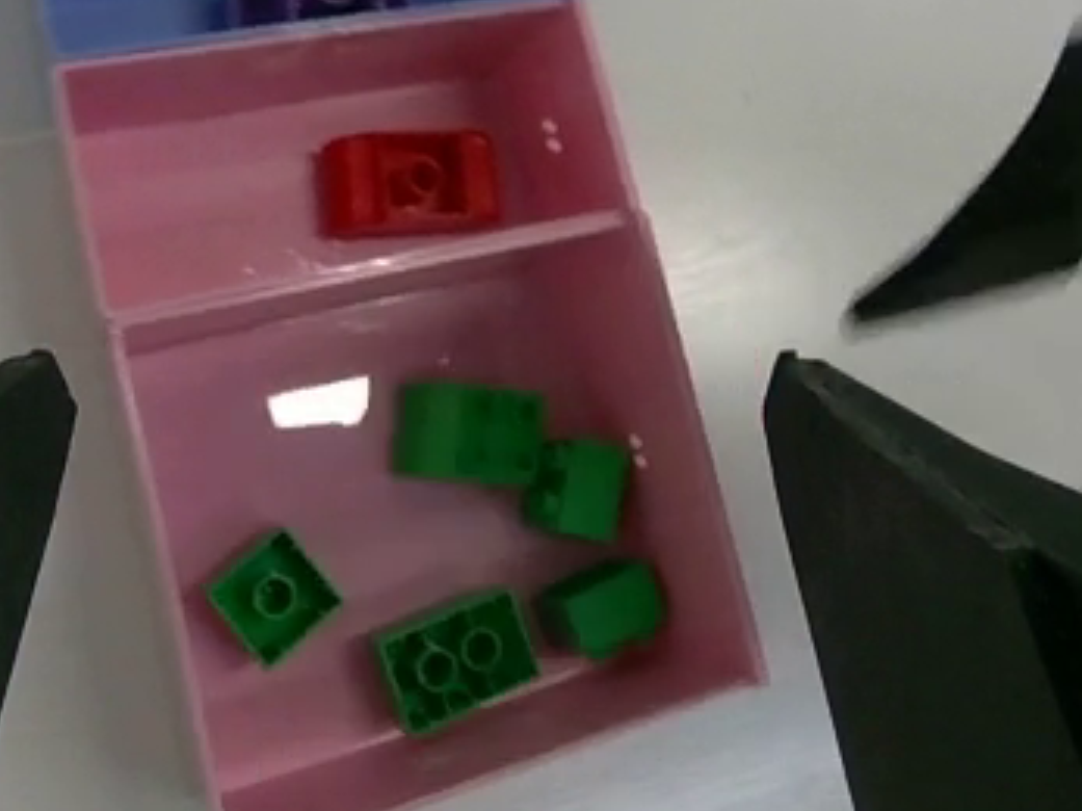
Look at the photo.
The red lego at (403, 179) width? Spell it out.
four centimetres

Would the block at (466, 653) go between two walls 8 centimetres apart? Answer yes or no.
yes

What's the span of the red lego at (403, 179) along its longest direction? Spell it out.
six centimetres

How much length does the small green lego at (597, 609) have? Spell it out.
four centimetres

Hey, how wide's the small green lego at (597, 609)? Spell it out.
three centimetres

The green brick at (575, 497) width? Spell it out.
three centimetres

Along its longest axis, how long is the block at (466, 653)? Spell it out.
five centimetres

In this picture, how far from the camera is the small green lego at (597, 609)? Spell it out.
forty centimetres

